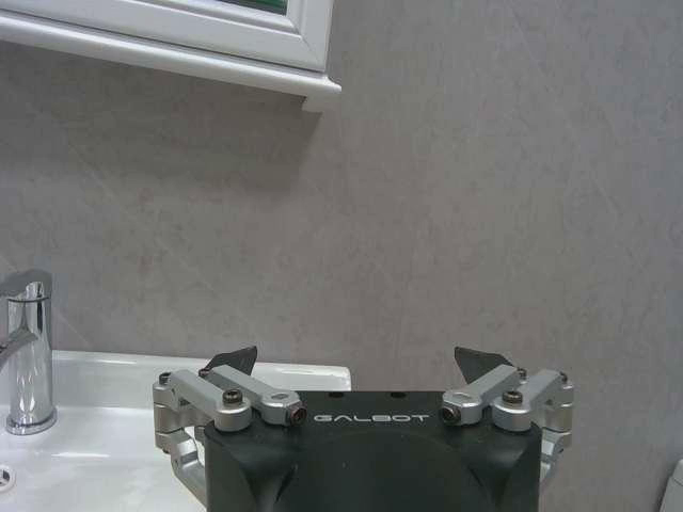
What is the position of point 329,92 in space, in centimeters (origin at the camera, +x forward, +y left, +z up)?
(46.2, 0.7, 18.7)

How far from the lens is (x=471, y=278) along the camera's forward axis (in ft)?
2.179

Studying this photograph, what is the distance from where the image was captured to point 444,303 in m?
0.663

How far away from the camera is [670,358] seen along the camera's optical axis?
2.530 feet

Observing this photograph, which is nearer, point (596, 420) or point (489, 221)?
point (489, 221)

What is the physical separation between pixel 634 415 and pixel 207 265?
0.823 meters

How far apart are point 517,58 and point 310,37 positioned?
0.347 metres

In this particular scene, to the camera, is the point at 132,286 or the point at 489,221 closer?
the point at 132,286

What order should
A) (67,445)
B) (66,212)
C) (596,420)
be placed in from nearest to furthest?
(67,445), (66,212), (596,420)

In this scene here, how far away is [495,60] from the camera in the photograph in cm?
60.8

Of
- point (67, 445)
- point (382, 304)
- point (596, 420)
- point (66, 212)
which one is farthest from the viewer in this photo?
point (596, 420)

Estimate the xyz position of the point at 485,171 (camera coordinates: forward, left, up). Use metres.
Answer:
(0.636, -0.230, 0.136)

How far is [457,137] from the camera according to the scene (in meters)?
0.618

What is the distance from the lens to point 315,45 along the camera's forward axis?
0.451 meters

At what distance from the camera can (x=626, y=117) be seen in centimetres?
66.7

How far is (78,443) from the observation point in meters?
0.490

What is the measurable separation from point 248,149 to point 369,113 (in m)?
0.178

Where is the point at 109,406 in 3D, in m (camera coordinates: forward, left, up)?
(0.558, 0.306, -0.200)

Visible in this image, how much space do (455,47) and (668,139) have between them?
0.412 meters

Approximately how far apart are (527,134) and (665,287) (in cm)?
39.8

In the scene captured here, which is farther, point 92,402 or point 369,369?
point 369,369

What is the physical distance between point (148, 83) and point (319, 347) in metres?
0.432

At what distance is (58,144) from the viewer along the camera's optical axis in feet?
1.704
